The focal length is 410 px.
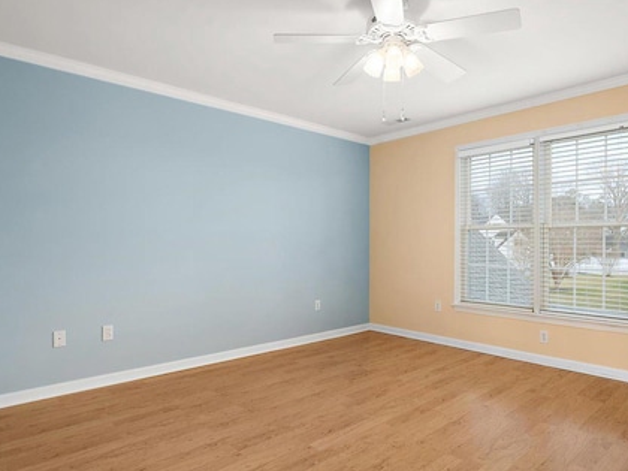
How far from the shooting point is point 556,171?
3.81 meters

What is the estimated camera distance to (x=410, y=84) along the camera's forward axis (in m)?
3.68

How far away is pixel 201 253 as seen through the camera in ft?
13.5

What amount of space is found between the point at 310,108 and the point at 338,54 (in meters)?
1.32

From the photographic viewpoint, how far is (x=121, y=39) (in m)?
3.04

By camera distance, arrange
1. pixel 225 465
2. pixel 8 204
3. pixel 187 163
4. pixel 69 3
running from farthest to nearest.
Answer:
pixel 187 163, pixel 8 204, pixel 69 3, pixel 225 465

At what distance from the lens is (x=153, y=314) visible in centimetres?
379

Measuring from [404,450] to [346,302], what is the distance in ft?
10.1

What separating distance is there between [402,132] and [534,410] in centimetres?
354

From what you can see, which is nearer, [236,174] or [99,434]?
[99,434]

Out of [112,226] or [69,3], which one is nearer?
[69,3]

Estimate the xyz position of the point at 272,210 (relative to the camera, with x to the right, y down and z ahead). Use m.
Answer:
(-0.44, -0.29, 4.64)

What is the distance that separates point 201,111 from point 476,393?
3590mm

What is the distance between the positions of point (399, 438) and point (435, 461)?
0.31 m

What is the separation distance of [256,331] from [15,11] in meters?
3.24

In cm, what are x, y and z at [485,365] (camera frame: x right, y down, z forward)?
(169, 128, 383)

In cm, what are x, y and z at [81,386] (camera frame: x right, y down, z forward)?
(-184, 121, 341)

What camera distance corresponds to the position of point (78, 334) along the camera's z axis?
3.42 metres

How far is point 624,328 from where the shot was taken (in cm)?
328

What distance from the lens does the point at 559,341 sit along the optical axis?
3714mm

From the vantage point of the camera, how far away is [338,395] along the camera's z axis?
3.17 meters

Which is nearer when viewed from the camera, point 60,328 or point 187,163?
point 60,328

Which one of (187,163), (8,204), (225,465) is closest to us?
(225,465)
